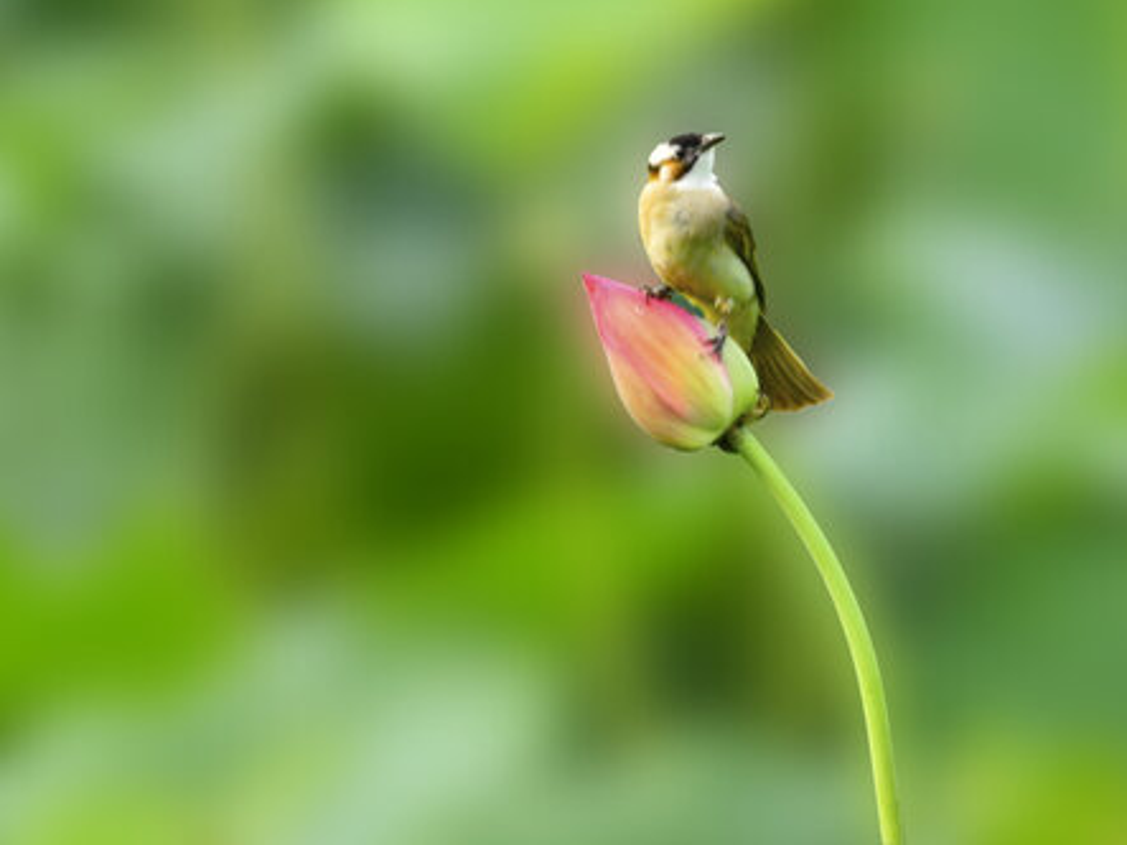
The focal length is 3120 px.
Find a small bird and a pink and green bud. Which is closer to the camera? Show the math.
Small bird: at (716, 263), depth ≈ 181.8 cm
Pink and green bud: at (670, 365), depth ≈ 165.3 cm
Comparison: 165.3 < 181.8
Answer: pink and green bud
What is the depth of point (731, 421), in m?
1.642
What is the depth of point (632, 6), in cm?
244.2
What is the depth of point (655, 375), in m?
1.657
